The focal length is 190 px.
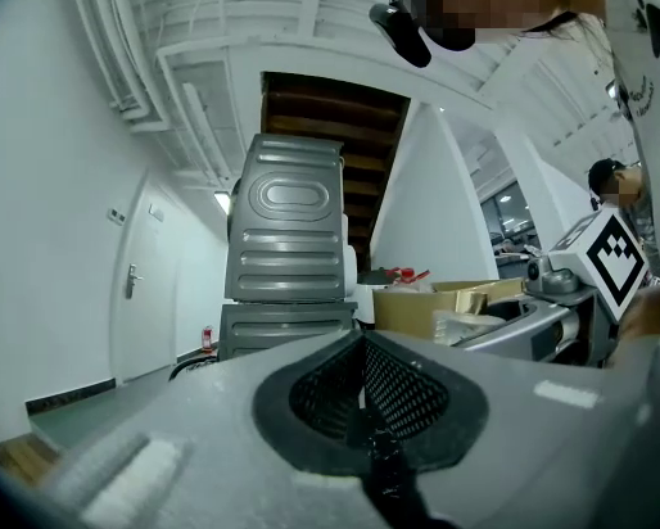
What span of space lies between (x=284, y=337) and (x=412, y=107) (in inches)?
77.34

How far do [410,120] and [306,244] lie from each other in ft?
5.337

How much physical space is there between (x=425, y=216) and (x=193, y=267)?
3061mm

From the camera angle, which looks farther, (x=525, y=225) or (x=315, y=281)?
(x=525, y=225)

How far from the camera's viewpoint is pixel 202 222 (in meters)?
2.836

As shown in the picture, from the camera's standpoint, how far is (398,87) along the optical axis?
3.362 feet

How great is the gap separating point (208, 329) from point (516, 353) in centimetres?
350.2

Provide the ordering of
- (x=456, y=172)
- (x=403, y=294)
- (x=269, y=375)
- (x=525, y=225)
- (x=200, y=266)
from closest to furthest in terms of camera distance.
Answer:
(x=269, y=375), (x=403, y=294), (x=456, y=172), (x=200, y=266), (x=525, y=225)

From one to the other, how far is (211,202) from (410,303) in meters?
3.434

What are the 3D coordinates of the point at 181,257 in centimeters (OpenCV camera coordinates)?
(-199.8, -4.4, 235.5)

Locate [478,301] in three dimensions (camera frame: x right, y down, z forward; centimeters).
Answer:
(12.7, 3.6, 14.0)

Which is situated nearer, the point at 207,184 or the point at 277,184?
the point at 277,184

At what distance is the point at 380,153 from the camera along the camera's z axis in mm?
1627

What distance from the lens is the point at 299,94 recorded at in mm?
1168

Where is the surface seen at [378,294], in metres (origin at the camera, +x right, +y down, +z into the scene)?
(0.250, 0.163, 1.001)

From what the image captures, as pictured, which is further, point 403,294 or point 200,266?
point 200,266

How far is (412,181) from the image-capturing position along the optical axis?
1.534 meters

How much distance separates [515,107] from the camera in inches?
41.46

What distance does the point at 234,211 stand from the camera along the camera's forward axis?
766 millimetres

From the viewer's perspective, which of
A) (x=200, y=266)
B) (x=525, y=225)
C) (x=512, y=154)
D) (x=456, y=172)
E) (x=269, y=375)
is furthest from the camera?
(x=525, y=225)

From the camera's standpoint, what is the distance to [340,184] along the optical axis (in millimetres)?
871

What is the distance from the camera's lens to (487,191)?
521.1 cm

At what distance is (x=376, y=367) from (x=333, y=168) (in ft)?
3.076
